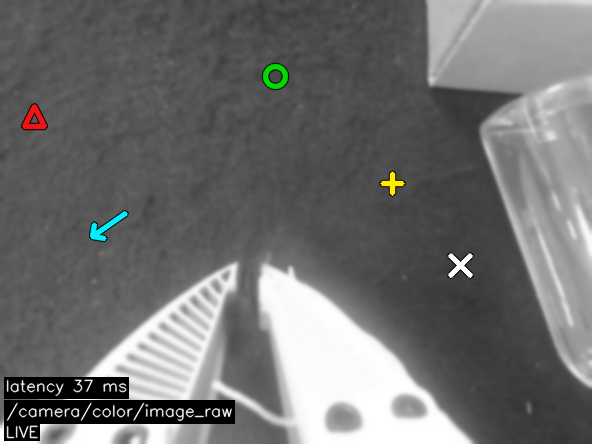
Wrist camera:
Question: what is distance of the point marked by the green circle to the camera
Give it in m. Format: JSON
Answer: {"result_m": 0.165}

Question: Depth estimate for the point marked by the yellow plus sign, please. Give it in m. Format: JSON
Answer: {"result_m": 0.155}

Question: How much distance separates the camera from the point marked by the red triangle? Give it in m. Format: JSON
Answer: {"result_m": 0.161}

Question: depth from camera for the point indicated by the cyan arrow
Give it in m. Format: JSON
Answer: {"result_m": 0.151}

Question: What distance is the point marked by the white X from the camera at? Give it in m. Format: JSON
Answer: {"result_m": 0.148}

